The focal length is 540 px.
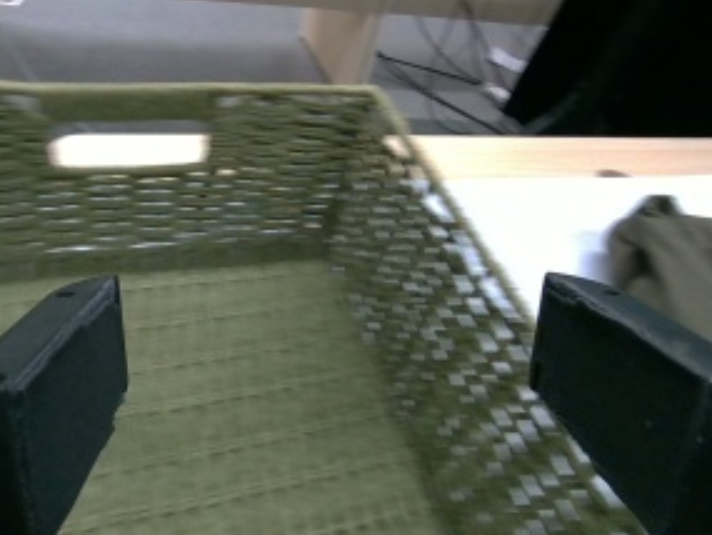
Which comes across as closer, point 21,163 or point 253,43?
point 21,163

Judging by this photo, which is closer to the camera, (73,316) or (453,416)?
(73,316)

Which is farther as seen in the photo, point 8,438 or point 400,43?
point 400,43

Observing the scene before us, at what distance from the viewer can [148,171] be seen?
0.292 m

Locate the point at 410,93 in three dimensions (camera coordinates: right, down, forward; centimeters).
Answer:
(19.9, -65.0, 206.5)

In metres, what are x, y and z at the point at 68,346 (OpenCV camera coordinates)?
(-0.041, 0.011, 0.072)

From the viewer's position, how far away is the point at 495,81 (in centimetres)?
219.5

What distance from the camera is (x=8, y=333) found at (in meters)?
0.070

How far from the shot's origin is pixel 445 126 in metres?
1.952

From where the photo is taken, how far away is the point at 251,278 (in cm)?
33.8

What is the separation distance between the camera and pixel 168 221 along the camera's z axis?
1.056 ft

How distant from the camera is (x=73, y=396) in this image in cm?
7.3

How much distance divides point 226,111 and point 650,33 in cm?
144.9

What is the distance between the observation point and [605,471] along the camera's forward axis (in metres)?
0.089

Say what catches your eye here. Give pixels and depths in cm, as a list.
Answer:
- woven green basket (258, 201): 33.4 cm

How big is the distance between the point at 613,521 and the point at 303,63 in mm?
2072

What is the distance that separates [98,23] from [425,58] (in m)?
1.268

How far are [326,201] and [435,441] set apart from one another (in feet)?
0.523
